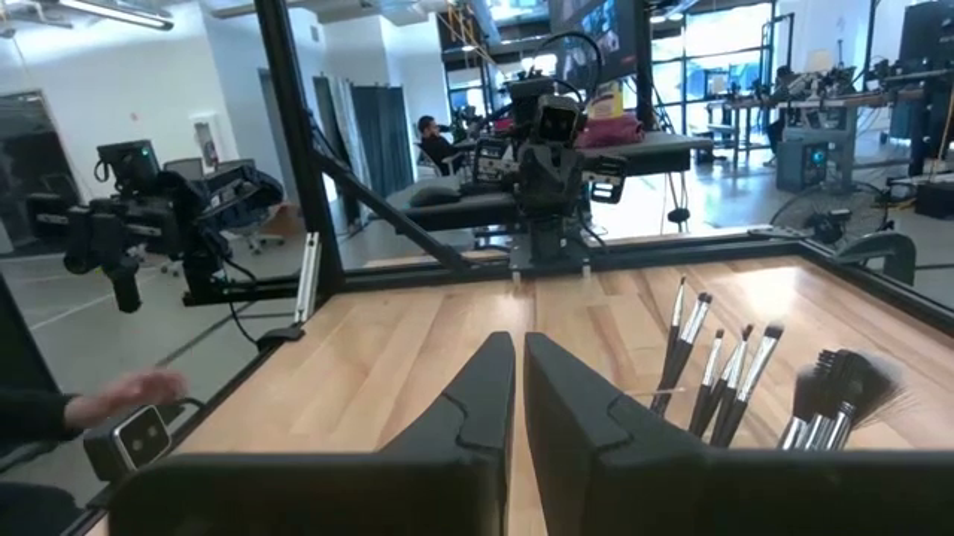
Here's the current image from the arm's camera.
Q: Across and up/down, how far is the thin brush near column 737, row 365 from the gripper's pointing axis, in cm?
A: To center the thin brush near column 737, row 365 on the tool axis, the gripper moves 14.5 centimetres to the right and 9.6 centimetres down.
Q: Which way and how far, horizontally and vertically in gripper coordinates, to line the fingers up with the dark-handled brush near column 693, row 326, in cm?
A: You'd move 14.1 centimetres to the right and 9.6 centimetres down.
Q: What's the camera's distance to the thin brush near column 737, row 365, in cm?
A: Maybe 28.4 centimetres.
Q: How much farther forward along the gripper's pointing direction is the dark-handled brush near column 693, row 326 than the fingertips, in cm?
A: Approximately 20.1 centimetres.
